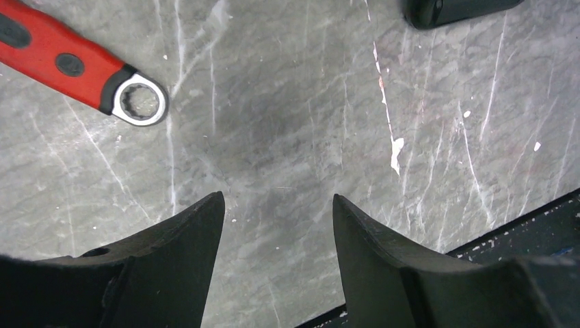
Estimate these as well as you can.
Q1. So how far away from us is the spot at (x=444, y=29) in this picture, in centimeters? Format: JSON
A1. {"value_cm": 25.3}

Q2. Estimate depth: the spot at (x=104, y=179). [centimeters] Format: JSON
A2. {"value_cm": 19.7}

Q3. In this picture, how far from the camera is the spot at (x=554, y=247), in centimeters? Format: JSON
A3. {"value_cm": 34.9}

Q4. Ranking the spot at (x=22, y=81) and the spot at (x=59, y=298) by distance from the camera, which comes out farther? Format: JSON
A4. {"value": "spot at (x=22, y=81)"}

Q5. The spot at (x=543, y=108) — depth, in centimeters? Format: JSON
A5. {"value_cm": 30.4}

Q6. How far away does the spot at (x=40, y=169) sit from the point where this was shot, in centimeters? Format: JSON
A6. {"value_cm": 18.6}

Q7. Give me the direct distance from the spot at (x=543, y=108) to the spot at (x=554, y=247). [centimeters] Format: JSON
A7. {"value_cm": 17.2}

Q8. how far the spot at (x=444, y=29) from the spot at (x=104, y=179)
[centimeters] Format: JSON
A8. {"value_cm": 29.4}

